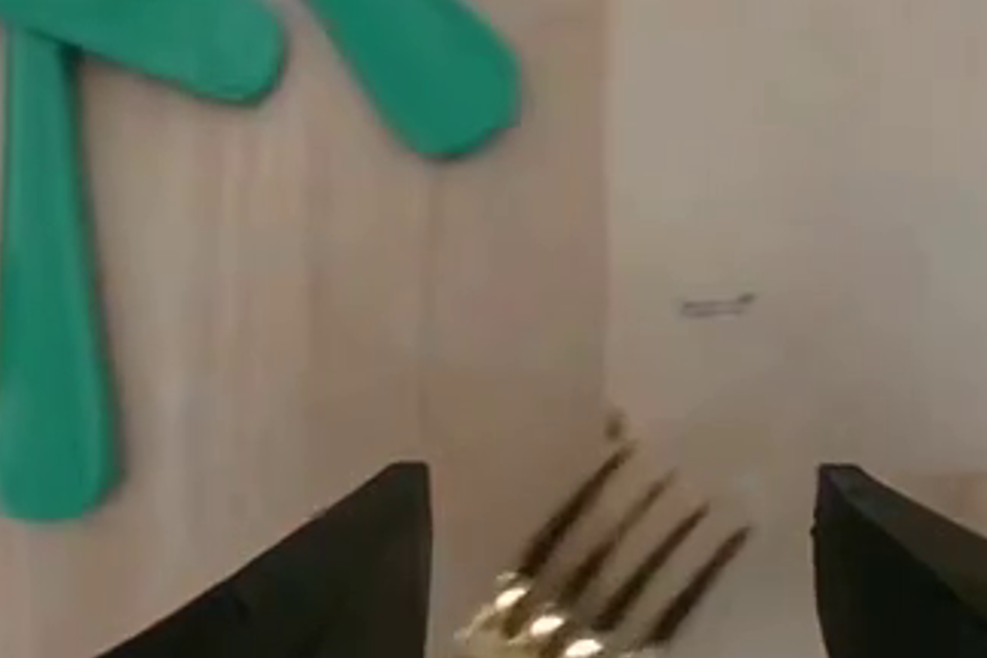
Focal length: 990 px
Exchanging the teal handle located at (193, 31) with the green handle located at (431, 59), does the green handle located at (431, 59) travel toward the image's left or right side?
left

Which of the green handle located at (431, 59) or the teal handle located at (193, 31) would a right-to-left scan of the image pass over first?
the green handle

